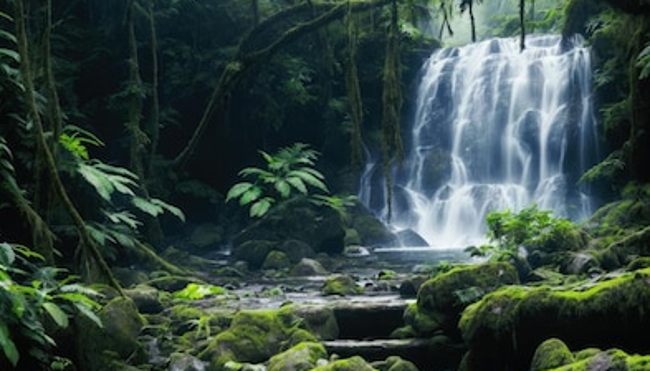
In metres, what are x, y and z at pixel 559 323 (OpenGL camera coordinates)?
(2.01, -1.19, -7.00)

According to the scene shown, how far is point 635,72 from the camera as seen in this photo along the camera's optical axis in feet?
38.8

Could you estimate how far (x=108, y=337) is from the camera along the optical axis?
7997 millimetres

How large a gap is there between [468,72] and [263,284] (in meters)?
9.93

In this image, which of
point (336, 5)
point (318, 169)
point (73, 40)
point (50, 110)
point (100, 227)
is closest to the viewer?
point (50, 110)

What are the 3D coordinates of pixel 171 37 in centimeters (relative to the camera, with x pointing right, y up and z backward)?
(-364, 350, -1902)

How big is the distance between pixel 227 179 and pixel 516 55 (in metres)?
7.87

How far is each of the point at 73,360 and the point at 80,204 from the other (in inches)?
146

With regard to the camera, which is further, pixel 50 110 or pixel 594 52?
pixel 594 52

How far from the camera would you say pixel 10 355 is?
5.33m

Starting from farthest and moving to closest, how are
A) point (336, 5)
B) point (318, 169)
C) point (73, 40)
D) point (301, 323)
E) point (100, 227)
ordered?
point (318, 169)
point (73, 40)
point (336, 5)
point (100, 227)
point (301, 323)

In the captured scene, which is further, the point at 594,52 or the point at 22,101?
the point at 594,52

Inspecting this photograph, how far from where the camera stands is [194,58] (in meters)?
18.9

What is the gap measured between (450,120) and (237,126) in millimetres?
5284

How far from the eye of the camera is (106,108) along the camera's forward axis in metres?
17.7

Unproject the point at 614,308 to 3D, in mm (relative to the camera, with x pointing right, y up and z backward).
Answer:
(2407, -1029, -6825)

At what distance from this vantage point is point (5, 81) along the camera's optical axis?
362 inches

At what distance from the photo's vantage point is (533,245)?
11027 mm

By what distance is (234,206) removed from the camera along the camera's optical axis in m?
19.5

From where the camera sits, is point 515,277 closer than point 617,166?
Yes

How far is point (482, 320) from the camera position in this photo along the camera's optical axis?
24.2 ft

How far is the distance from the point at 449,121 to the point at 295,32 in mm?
7266

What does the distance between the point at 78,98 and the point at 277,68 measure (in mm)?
4636
